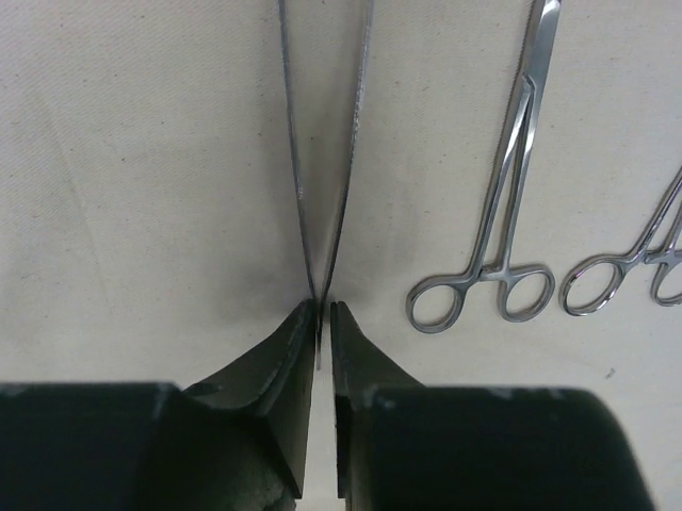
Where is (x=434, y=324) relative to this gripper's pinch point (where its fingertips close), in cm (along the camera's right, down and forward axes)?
(4.2, 0.8, 1.2)

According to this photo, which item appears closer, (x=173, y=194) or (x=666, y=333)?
(x=173, y=194)

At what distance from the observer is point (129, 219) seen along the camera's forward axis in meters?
0.12

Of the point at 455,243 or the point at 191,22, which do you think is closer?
the point at 191,22

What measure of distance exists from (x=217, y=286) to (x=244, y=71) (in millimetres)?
68

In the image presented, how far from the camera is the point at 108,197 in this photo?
0.380 feet

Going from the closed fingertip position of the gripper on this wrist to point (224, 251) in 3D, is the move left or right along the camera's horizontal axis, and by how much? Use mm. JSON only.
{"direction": "left", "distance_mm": 31}

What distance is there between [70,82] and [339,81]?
0.07 metres

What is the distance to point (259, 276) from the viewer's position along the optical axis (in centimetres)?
13.8

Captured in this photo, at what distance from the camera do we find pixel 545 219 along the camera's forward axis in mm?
141

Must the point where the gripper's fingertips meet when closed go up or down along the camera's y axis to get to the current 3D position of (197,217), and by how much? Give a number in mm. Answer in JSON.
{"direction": "up", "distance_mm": 30}

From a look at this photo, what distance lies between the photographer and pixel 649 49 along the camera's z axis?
113 mm

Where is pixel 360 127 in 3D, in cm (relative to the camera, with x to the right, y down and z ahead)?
(0.6, -3.6, 11.5)

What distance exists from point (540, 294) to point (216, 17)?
14.2 cm

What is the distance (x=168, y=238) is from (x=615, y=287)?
166 millimetres

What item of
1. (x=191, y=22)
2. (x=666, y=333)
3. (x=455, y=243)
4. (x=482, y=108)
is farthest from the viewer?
(x=666, y=333)

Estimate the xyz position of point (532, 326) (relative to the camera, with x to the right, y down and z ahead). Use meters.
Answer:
(0.079, 0.027, 0.170)

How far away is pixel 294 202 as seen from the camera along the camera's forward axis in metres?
0.12

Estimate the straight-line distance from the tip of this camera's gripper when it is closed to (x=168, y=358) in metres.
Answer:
0.06

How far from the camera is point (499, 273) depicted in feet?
0.49

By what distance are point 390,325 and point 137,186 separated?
9.8cm

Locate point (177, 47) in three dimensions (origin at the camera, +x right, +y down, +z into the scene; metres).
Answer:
(-0.038, -0.050, 0.098)

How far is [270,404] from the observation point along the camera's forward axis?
0.207 feet

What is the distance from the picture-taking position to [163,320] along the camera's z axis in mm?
143

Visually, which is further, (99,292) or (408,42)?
(99,292)

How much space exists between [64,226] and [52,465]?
10.9 centimetres

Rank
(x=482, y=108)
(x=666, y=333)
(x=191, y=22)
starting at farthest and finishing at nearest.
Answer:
1. (x=666, y=333)
2. (x=482, y=108)
3. (x=191, y=22)
